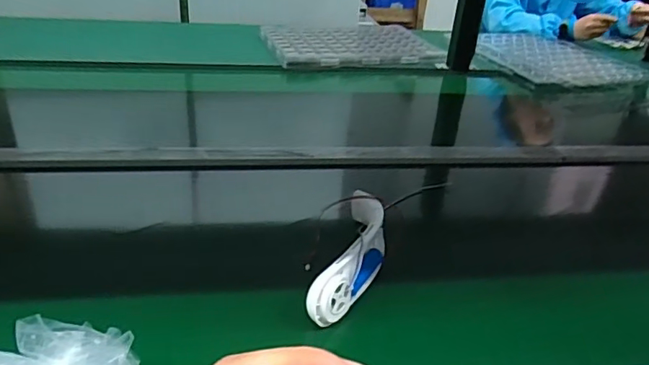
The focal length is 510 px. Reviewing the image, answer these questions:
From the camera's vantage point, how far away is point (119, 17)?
1.52 m

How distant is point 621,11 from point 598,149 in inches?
40.68

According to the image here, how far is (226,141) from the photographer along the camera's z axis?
1.74 metres

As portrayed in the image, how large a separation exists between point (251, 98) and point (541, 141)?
1.05 metres

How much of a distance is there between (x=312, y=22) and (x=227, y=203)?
730 millimetres

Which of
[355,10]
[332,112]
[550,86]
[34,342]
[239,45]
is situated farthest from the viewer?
[332,112]

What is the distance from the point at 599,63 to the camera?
4.316ft

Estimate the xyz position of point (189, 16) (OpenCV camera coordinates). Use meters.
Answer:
(-0.392, -0.480, 1.488)

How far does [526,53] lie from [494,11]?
1.220ft

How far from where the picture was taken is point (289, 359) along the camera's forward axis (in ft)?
0.47

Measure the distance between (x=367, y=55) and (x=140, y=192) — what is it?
3.471ft

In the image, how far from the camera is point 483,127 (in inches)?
73.44

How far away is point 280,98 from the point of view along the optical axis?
174.4cm

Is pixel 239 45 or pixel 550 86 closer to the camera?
pixel 550 86

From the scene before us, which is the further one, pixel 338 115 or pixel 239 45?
pixel 338 115

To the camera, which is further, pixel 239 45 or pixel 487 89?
pixel 487 89

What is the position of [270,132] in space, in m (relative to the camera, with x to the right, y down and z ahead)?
(-0.188, -0.173, 1.772)

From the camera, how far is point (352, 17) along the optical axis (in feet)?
5.20

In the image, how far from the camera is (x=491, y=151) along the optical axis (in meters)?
0.87

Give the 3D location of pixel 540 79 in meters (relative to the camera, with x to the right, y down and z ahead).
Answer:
(0.503, -0.239, 1.194)

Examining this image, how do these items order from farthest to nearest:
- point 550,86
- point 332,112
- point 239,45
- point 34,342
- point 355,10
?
1. point 332,112
2. point 355,10
3. point 239,45
4. point 550,86
5. point 34,342

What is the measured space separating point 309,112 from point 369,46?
524mm

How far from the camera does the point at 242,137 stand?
1755 millimetres
